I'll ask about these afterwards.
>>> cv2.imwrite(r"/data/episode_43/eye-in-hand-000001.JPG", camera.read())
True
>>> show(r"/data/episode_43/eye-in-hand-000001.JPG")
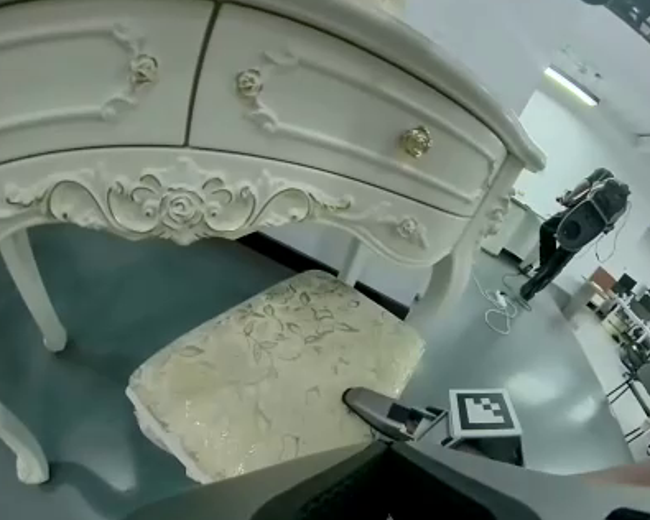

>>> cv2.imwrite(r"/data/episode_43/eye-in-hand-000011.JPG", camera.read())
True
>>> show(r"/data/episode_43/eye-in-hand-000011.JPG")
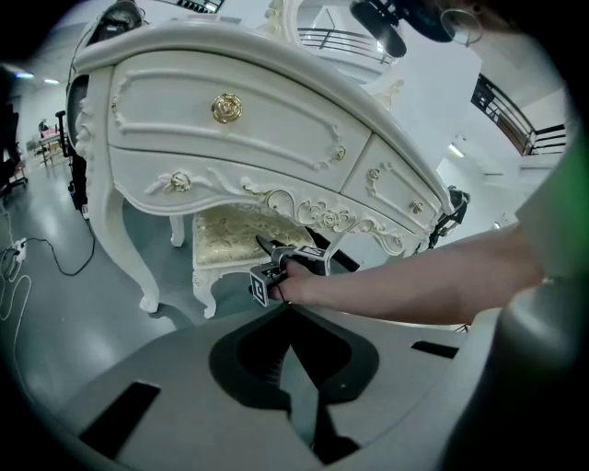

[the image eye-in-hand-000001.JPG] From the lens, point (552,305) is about 81.8 inches away.
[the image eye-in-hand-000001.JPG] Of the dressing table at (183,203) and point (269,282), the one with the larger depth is point (269,282).
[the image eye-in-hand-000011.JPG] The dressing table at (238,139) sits 5.3 inches from the camera.
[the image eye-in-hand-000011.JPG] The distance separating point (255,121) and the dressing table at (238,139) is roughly 1.1 inches.
